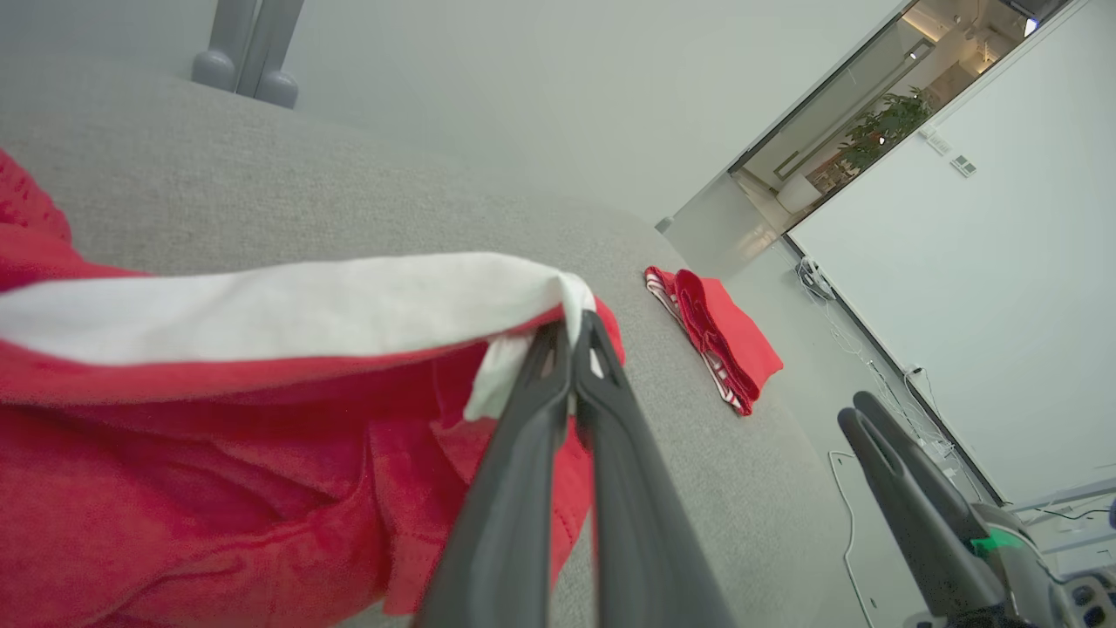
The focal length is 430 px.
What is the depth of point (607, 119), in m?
0.80
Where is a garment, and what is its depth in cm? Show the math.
Pixel: (730, 343)
Endpoints: (678, 272), (760, 391)
Span in pixels = sqrt((760 - 678)^2 + (391 - 272)^2) = 145 px
Real span: about 14.1 cm
Distance from the camera = focal length * real span / span in pixels = 430 * 14.1 / 145 = 41.8 cm
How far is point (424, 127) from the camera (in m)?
0.65
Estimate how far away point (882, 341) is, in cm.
313.8
